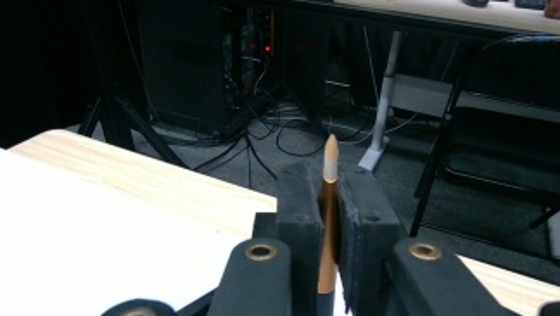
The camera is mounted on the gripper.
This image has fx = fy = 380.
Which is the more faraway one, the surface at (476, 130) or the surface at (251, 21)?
the surface at (251, 21)

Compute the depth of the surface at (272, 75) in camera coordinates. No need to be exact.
around 207 centimetres

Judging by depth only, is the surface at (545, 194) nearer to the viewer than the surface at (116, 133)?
yes

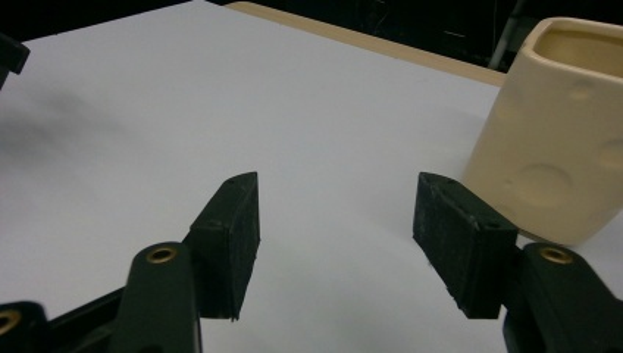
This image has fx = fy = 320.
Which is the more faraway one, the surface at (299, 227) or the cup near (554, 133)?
the surface at (299, 227)

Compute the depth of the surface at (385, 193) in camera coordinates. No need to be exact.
around 24 centimetres

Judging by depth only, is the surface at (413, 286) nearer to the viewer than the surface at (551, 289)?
no

